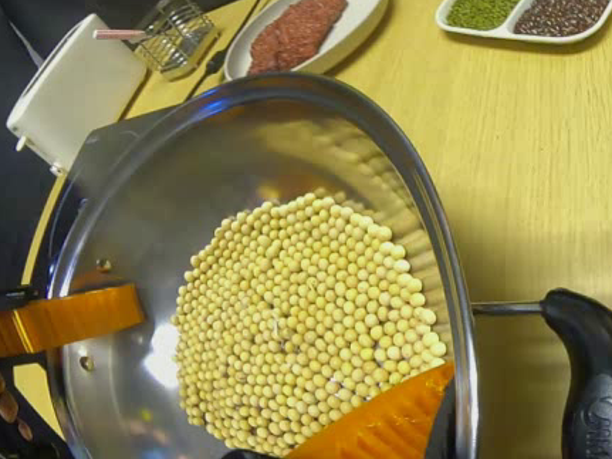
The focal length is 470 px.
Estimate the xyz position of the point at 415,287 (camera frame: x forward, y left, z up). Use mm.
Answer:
(190, -45, -28)

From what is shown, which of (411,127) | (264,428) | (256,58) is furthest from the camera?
(256,58)

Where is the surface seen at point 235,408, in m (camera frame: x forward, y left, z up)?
(0.234, 0.050, -0.106)

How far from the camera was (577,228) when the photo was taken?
0.217 metres

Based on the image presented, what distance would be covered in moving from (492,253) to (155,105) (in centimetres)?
56.7

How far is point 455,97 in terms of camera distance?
0.319 metres

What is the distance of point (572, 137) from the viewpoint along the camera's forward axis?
0.796 ft

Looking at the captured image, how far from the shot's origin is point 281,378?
0.221 meters

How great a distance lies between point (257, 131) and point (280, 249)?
0.070 m

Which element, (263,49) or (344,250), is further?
(263,49)

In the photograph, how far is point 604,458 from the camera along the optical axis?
7.6cm

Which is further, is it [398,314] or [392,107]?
[392,107]

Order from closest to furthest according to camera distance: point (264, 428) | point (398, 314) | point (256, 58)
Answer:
point (398, 314), point (264, 428), point (256, 58)

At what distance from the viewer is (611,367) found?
0.286ft

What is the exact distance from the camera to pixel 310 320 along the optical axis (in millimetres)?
221

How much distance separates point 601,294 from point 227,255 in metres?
0.211

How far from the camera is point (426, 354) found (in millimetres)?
175

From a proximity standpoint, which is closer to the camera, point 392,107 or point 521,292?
point 521,292

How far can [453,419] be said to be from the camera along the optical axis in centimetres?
10.4

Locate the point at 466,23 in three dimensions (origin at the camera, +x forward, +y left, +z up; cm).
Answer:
(33.9, -12.4, 20.1)

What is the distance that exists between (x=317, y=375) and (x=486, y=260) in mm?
121

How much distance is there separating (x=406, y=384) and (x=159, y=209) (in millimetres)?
197

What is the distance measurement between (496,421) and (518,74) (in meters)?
0.271
